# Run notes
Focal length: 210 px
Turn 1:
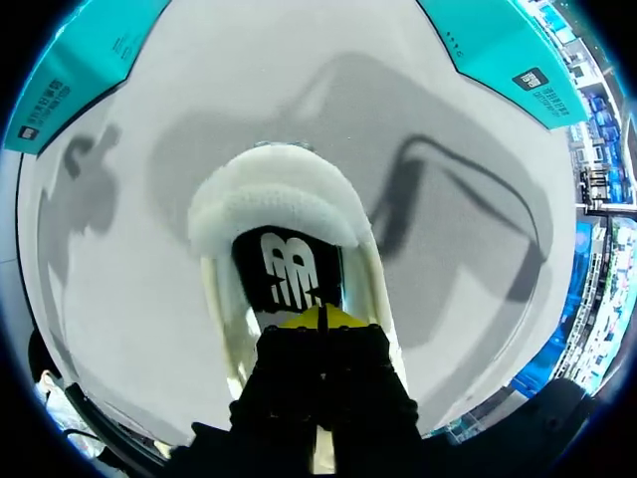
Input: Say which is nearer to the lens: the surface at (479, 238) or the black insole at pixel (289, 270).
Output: black insole at pixel (289, 270)
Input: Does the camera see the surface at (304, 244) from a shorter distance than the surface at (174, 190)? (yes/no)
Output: Yes.
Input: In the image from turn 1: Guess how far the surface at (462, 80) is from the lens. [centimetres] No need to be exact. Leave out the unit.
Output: 18
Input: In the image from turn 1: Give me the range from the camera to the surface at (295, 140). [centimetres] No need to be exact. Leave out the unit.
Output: 15
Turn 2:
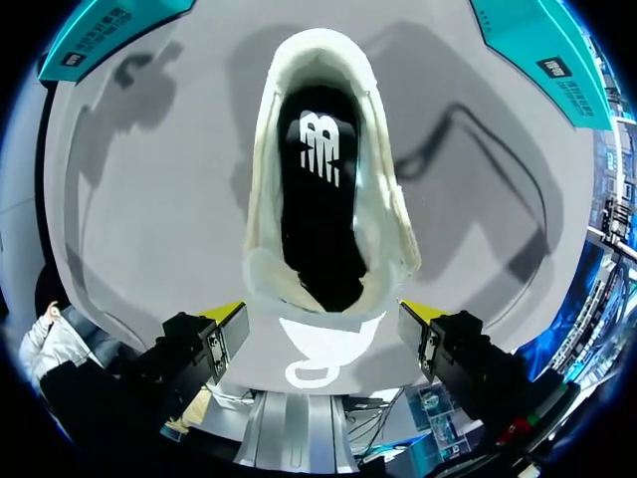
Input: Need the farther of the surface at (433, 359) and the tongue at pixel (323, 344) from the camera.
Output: tongue at pixel (323, 344)
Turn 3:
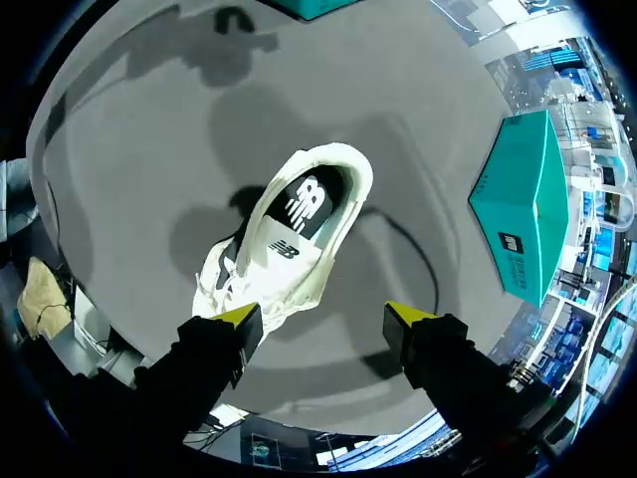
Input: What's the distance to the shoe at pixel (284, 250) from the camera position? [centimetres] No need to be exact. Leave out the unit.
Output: 17
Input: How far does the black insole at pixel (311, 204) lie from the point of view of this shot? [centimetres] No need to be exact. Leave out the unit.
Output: 22
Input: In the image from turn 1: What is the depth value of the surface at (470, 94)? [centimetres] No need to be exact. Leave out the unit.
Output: 18
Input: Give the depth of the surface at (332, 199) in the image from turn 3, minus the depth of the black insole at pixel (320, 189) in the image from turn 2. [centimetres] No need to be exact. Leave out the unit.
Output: 6
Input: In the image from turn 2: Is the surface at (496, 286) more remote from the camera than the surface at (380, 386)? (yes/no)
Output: No.
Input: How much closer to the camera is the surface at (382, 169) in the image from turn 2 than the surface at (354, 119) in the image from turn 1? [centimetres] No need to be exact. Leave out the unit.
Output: 5
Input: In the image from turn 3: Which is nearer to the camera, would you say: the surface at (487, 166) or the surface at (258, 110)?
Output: surface at (258, 110)
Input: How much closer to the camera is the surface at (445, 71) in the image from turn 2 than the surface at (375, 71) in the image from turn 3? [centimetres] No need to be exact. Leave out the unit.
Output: 9
